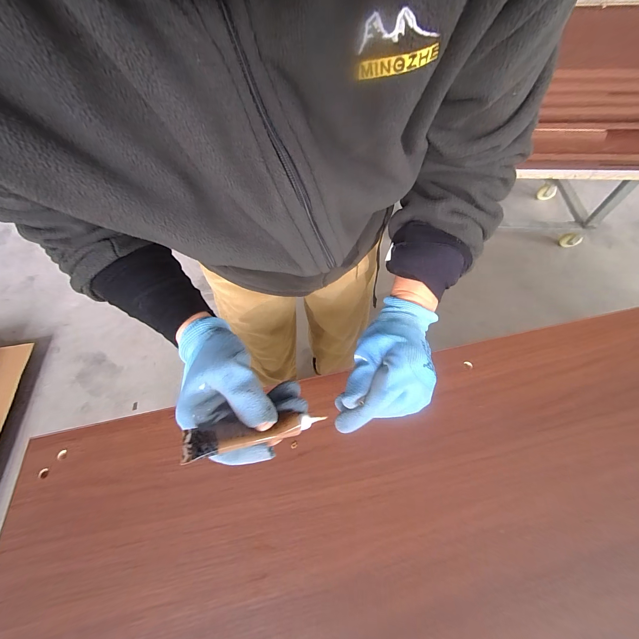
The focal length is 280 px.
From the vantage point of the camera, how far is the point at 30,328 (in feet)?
4.889

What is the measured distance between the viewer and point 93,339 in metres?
1.412

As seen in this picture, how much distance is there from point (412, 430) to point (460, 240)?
0.229 meters

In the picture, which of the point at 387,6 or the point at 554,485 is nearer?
the point at 387,6

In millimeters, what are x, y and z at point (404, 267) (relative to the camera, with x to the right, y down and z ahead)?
(94, -57, 309)

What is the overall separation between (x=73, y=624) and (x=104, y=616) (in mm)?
27

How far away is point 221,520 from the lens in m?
0.306

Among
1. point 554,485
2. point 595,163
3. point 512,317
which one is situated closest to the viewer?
point 554,485

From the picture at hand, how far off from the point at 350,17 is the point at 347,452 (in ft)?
1.227

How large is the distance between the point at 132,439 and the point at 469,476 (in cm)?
41.9

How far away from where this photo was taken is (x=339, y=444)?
0.344 m

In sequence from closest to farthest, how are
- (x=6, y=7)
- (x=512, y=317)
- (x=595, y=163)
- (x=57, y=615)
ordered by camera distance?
(x=6, y=7)
(x=57, y=615)
(x=595, y=163)
(x=512, y=317)

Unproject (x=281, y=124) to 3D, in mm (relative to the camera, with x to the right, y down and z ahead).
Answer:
(-26, -131, 187)

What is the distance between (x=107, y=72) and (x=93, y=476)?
1.330ft

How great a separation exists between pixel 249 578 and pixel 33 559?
0.231 meters

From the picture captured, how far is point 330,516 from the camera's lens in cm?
30.5

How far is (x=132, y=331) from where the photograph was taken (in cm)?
142.5

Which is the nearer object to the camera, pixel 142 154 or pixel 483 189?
pixel 142 154

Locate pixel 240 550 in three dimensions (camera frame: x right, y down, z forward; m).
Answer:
(-0.082, 0.240, 0.291)

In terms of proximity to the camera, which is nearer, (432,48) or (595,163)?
(432,48)

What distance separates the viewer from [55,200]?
0.164 m

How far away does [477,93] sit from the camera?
19.7 centimetres

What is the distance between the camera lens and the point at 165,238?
0.667 feet
